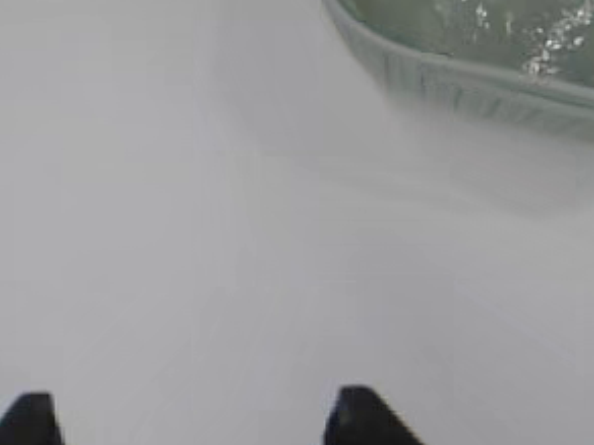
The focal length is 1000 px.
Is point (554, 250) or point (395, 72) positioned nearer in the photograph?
point (395, 72)

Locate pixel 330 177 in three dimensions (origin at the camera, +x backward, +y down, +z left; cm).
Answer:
(-35.3, -1.6, -1.2)

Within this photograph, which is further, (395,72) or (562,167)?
(562,167)

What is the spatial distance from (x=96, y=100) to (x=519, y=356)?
0.569 feet

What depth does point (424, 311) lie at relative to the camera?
0.345 metres

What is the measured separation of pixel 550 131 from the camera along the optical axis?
34.0 cm

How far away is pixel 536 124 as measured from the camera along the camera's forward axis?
33.0 cm

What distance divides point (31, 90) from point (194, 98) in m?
0.062

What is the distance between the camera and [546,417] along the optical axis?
0.338m

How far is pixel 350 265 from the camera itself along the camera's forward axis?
0.349 m

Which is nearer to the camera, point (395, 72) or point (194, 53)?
point (395, 72)

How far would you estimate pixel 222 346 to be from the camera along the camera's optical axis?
34.9 cm

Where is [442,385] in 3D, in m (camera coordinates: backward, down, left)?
(-0.342, 0.054, -0.048)

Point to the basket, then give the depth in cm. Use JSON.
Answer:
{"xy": [359, 25], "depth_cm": 26.3}

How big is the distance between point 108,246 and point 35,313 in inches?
1.43

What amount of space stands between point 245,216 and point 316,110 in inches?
1.78

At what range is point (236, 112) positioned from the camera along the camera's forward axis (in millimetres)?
358

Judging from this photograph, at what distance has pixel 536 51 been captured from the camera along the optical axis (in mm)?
343
